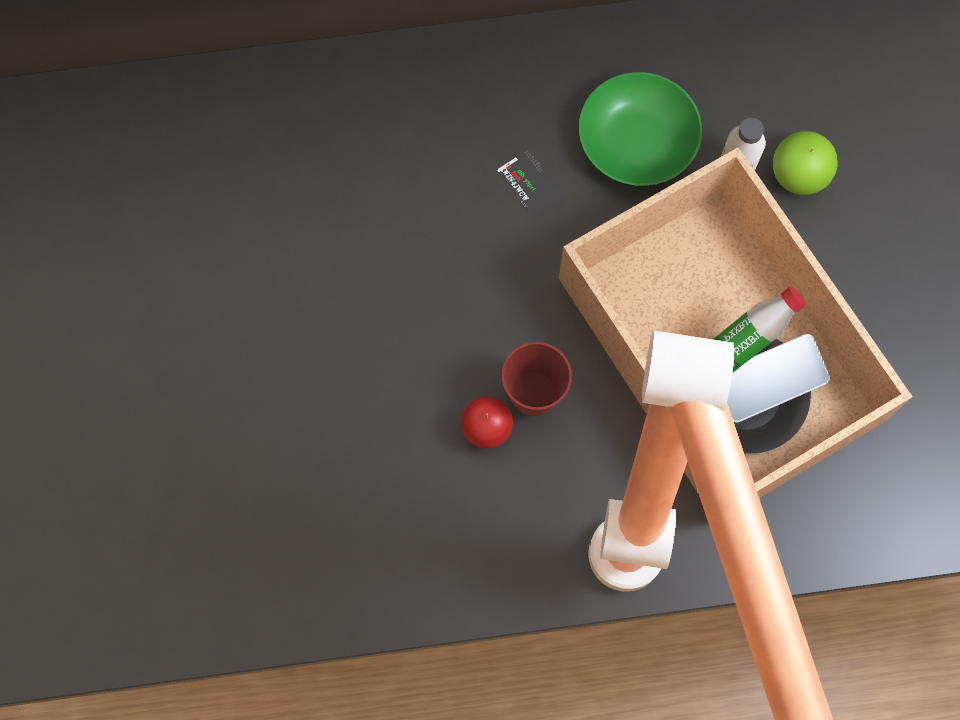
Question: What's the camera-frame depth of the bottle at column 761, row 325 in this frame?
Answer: About 1.84 metres.

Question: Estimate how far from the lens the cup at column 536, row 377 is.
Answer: About 1.97 metres.

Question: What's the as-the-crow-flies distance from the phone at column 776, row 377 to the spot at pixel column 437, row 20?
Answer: About 0.73 metres.

